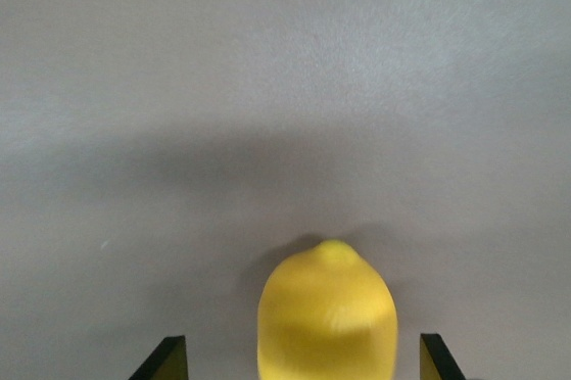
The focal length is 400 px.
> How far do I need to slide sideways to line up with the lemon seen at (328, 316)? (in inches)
right 0.4 inches
